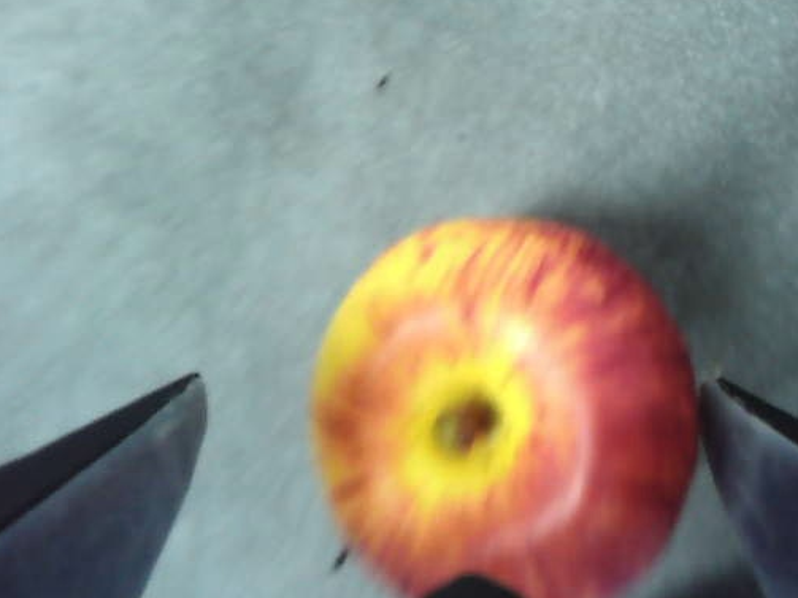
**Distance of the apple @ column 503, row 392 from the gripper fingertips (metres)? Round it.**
0.02 m

